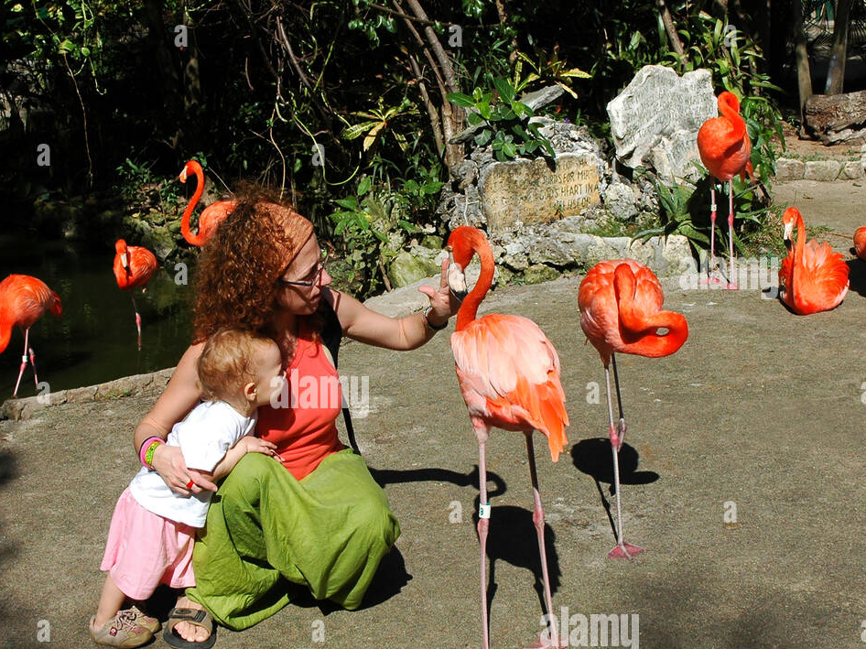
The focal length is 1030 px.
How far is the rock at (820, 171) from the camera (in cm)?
1093.8
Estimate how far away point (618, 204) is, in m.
8.484
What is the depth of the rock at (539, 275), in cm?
821.9
